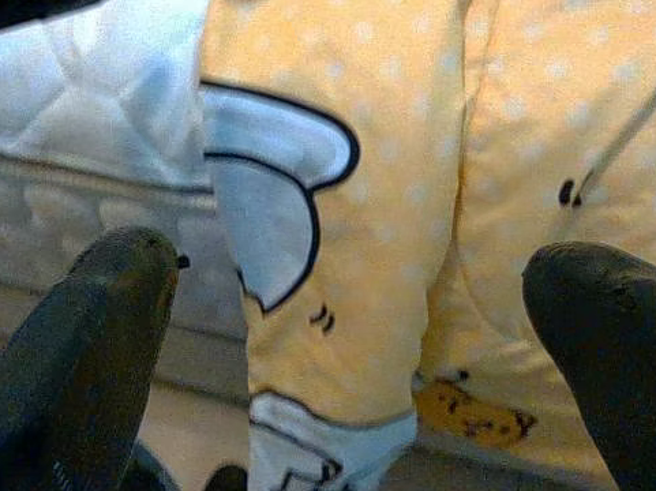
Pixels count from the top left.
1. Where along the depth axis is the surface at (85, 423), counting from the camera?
The surface at (85, 423) sits about 0.067 metres away.
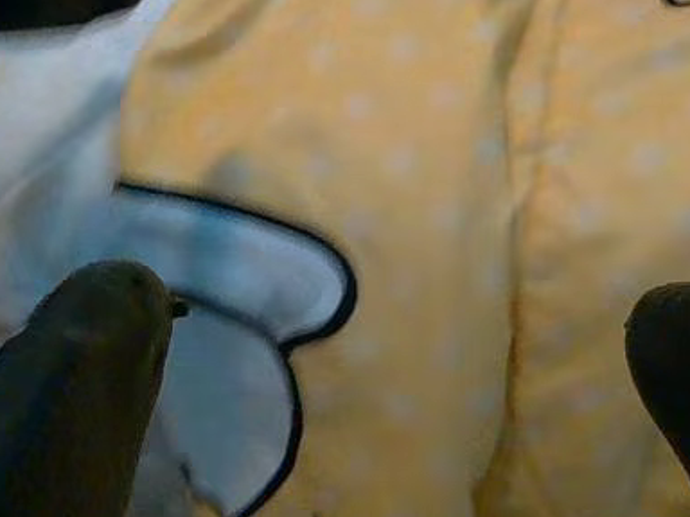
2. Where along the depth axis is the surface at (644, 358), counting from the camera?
The surface at (644, 358) sits about 0.100 metres away.
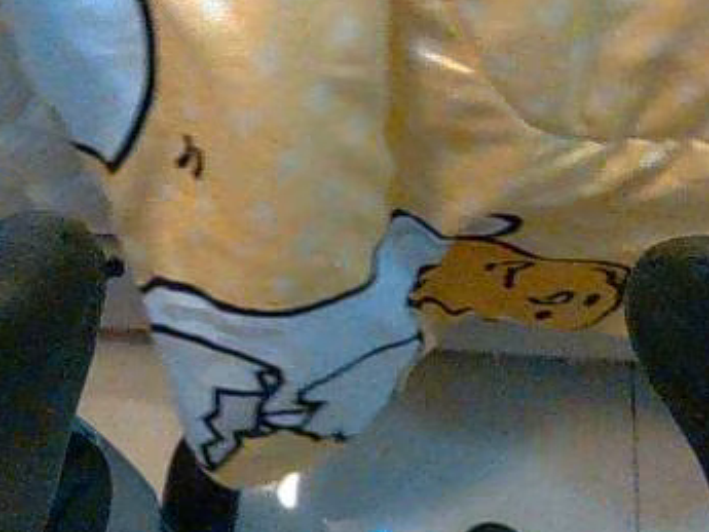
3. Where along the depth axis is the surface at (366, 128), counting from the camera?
The surface at (366, 128) sits about 0.308 metres away.
